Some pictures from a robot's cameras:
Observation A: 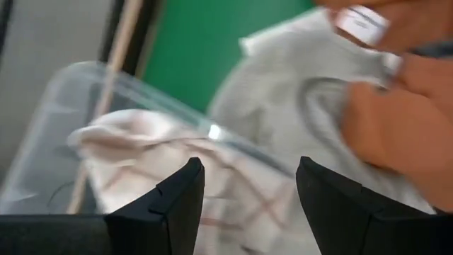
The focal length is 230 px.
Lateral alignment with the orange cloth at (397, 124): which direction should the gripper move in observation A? right
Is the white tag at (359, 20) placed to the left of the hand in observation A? no
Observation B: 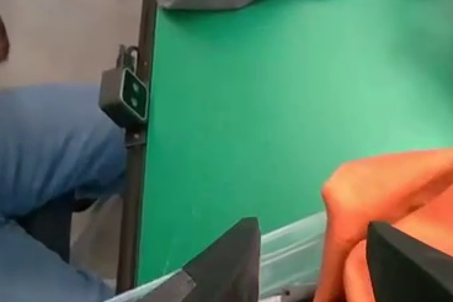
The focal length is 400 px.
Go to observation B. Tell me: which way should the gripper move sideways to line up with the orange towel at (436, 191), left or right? right
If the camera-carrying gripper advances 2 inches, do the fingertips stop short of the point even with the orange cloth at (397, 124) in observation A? yes
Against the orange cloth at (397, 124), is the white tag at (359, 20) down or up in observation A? up
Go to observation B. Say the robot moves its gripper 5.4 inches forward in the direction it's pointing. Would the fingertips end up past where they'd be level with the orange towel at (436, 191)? yes
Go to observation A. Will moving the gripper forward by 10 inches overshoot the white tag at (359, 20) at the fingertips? yes
